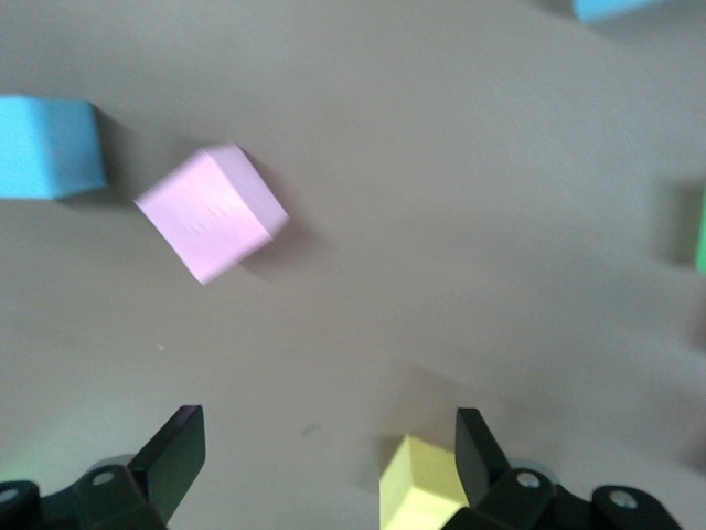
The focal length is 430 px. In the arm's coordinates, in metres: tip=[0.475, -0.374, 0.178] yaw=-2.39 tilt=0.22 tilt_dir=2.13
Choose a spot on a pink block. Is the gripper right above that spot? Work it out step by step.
Pink block: at (214, 210)
Spot straight below the gripper: (353, 276)
Error right in the image ≈ -0.084 m
Error up in the image ≈ 0.064 m
Image right, in the arm's axes = (cos(yaw), sin(yaw)) = (cos(-2.39), sin(-2.39)) = (-0.731, -0.683)
Image up, in the arm's axes = (-sin(yaw), cos(yaw)) = (0.683, -0.731)
Move = error right × image right + error up × image up = -0.084 × (-0.731, -0.683) + 0.064 × (0.683, -0.731) = (0.105, 0.011) m
Target = tip + move = (0.475, -0.374) + (0.105, 0.011) = (0.580, -0.363) m
Length of the move = √(0.105² + 0.011²) = 0.106 m
Lined up (within 0.02 m)? 0.106 ≥ 0.02, so no
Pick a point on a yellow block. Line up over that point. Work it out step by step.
Yellow block: at (423, 494)
Spot straight below the gripper: (353, 276)
Error right in the image ≈ 0.054 m
Error up in the image ≈ -0.163 m
Image right, in the arm's axes = (cos(yaw), sin(yaw)) = (cos(-2.39), sin(-2.39)) = (-0.731, -0.683)
Image up, in the arm's axes = (-sin(yaw), cos(yaw)) = (0.683, -0.731)
Move = error right × image right + error up × image up = 0.054 × (-0.731, -0.683) + (-0.163) × (0.683, -0.731) = (-0.151, 0.082) m
Target = tip + move = (0.475, -0.374) + (-0.151, 0.082) = (0.324, -0.292) m
Length of the move = √((-0.151)² + 0.082²) = 0.172 m
Lined up before moving (within 0.02 m)? 0.172 ≥ 0.02, so no
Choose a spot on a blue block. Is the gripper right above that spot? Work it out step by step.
Blue block: at (50, 144)
Spot straight below the gripper: (353, 276)
Error right in the image ≈ -0.188 m
Error up in the image ≈ 0.107 m
Image right, in the arm's axes = (cos(yaw), sin(yaw)) = (cos(-2.39), sin(-2.39)) = (-0.731, -0.683)
Image up, in the arm's axes = (-sin(yaw), cos(yaw)) = (0.683, -0.731)
Move = error right × image right + error up × image up = -0.188 × (-0.731, -0.683) + 0.107 × (0.683, -0.731) = (0.211, 0.050) m
Target = tip + move = (0.475, -0.374) + (0.211, 0.050) = (0.686, -0.324) m
Length of the move = √(0.211² + 0.050²) = 0.217 m
Lined up (within 0.02 m)? 0.217 ≥ 0.02, so no
